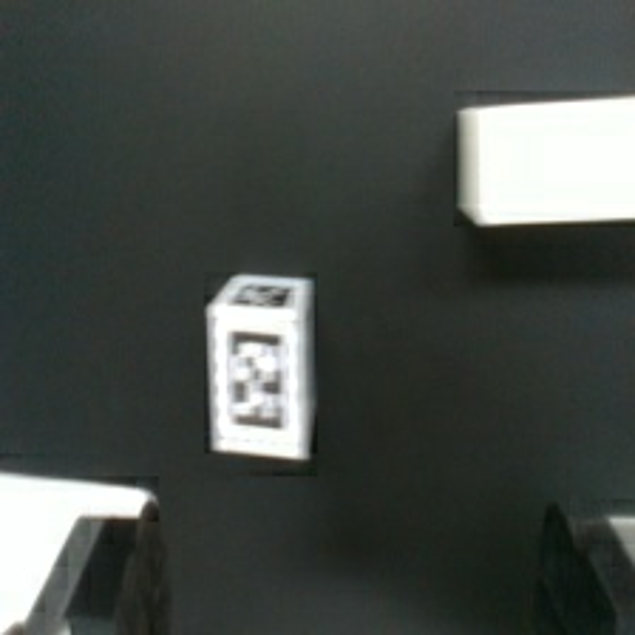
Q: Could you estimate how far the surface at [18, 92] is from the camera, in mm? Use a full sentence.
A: Along the camera's viewing axis, the surface at [18, 92] is 183 mm out.
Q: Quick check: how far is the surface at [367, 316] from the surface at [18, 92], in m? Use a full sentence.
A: A straight line from the surface at [367, 316] to the surface at [18, 92] would be 0.151 m long.
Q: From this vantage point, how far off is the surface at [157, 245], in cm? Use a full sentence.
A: Measured from the camera, the surface at [157, 245] is 18.3 cm away.
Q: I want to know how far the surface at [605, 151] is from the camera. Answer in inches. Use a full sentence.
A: The surface at [605, 151] is at a depth of 5.0 in.
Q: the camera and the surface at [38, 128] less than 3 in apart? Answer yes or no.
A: No
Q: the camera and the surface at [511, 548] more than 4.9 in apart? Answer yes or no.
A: Yes
